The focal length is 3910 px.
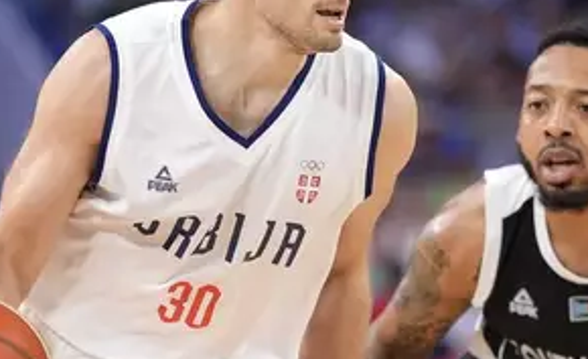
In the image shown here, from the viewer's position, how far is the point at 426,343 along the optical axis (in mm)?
9877

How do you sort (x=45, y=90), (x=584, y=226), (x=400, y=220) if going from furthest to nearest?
1. (x=400, y=220)
2. (x=584, y=226)
3. (x=45, y=90)

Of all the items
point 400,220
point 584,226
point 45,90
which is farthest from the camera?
point 400,220

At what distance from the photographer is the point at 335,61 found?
881 centimetres

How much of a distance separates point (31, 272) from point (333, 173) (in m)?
0.82

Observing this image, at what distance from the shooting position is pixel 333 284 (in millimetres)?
9017

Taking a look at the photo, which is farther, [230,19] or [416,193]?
[416,193]

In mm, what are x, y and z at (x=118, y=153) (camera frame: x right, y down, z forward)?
(-368, -55, 8222)

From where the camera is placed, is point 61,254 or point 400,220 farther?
point 400,220

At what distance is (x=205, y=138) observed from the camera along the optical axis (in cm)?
836

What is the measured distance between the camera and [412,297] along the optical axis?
9.83m

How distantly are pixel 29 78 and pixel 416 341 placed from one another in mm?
11812

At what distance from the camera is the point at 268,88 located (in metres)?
8.58

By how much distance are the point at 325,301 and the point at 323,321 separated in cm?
6

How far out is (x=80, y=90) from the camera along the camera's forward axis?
816cm

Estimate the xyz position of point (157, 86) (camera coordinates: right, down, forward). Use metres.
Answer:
(-0.29, -0.20, 8.33)

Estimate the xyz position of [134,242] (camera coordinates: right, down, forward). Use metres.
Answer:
(-0.34, 0.13, 8.37)

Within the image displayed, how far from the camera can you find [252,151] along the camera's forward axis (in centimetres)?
842

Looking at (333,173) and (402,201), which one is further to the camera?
(402,201)

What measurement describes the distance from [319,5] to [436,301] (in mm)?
1753

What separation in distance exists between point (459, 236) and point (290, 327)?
1.08 metres

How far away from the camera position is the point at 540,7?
26965 millimetres

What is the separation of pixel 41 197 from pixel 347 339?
1178 millimetres
